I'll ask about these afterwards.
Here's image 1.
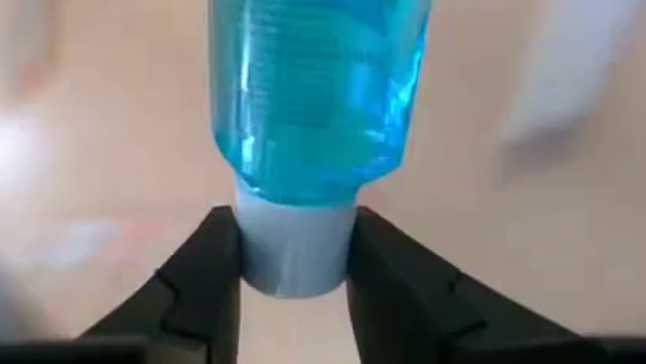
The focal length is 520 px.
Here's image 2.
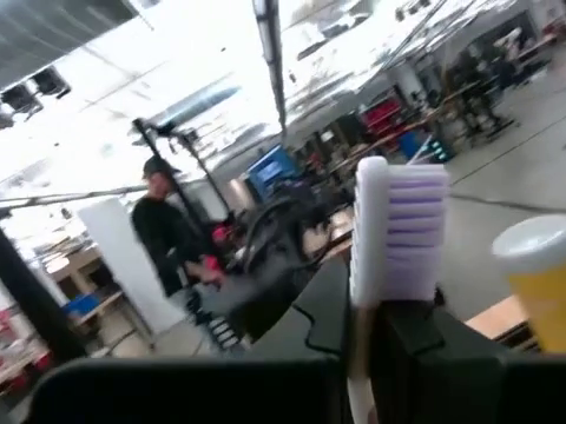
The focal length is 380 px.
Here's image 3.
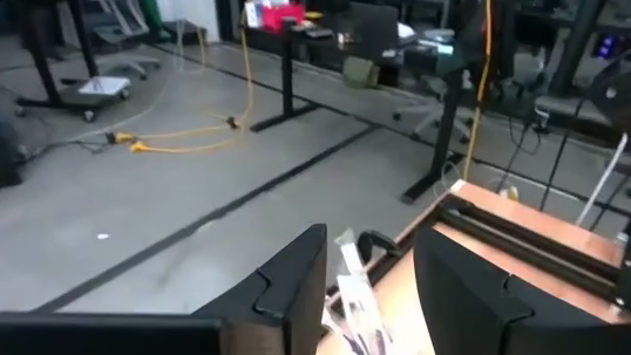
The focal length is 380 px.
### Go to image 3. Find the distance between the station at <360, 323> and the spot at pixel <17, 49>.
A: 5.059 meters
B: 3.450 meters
A: 5.059 meters

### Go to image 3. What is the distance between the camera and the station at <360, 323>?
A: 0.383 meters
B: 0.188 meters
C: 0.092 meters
A: 0.383 meters

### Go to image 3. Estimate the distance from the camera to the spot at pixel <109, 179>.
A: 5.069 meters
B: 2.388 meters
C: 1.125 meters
B: 2.388 meters

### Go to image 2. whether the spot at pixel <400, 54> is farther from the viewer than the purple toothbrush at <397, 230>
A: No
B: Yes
B: Yes

